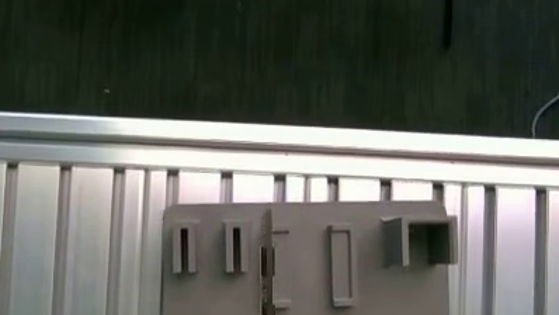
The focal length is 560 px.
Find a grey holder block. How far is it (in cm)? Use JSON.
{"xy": [416, 242], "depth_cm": 40.7}
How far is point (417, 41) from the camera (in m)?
1.252
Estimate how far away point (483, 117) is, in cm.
124.9
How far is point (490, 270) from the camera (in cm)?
41.4
